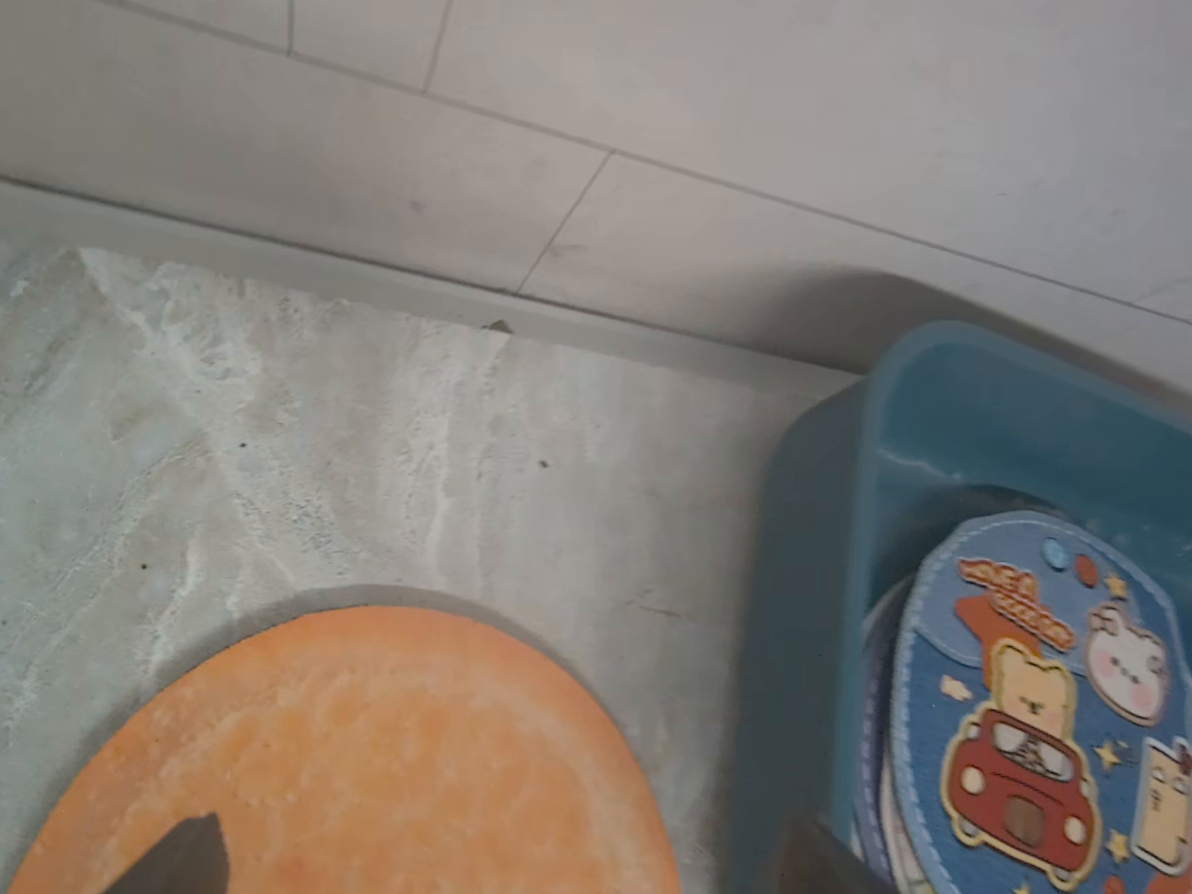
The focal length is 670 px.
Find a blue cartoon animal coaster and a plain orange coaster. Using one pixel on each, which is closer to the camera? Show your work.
Blue cartoon animal coaster: at (1043, 743), depth ≈ 26.8 cm
Plain orange coaster: at (384, 761), depth ≈ 21.1 cm
Compare the depths: 21.1 < 26.8
Closer to the camera: plain orange coaster
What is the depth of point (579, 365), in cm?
26.4
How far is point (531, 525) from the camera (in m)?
0.246
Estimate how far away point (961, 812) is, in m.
0.251
